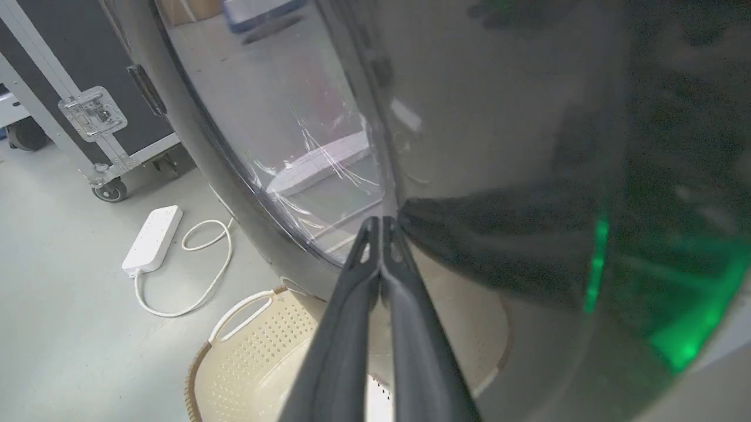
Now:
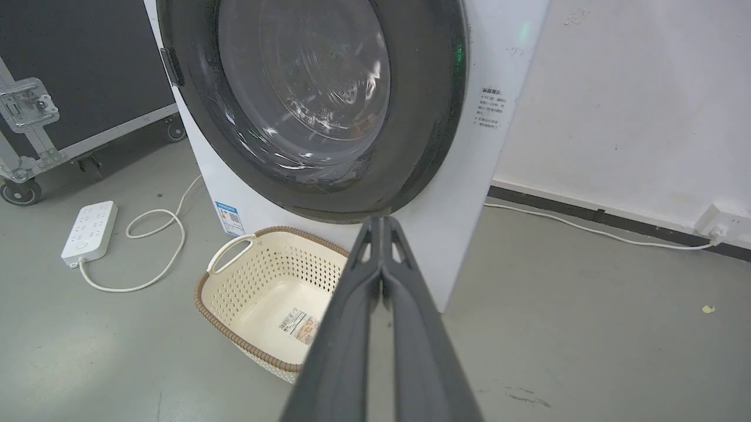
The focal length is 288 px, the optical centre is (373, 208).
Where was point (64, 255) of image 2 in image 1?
[124, 266]
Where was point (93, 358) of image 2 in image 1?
[123, 394]
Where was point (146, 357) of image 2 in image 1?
[165, 406]
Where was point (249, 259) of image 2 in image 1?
[264, 321]
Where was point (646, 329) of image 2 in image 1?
out of view
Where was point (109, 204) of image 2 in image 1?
[173, 209]
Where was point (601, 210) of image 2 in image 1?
out of view
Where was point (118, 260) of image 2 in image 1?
[169, 276]
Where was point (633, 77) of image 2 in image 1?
out of view
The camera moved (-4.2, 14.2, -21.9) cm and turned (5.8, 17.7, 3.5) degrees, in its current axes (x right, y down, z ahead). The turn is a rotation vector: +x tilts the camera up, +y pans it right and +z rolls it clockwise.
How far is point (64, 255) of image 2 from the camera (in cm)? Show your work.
Match in image 1: (124, 266)
Lens distortion: too large to triangulate
Estimated depth: about 70.9 cm
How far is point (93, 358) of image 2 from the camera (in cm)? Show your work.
Match in image 1: (123, 394)
Lens distortion: too large to triangulate
Estimated depth: about 54.4 cm
